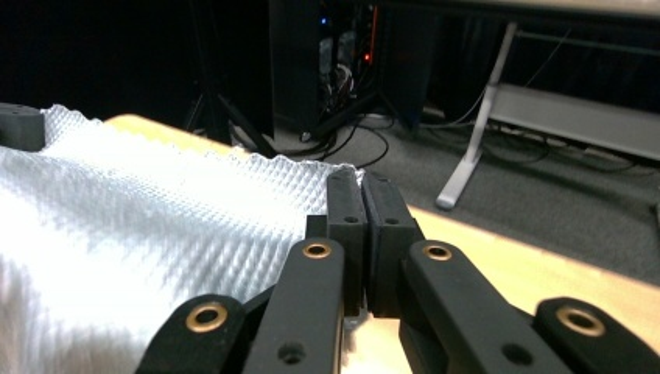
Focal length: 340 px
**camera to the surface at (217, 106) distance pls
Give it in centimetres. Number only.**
142.2

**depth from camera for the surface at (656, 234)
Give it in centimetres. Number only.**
119.3

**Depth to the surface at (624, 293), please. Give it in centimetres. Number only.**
28.1

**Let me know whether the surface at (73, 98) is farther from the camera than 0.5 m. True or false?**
true

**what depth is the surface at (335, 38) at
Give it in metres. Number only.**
1.621

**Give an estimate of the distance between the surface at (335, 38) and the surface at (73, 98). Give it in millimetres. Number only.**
1096

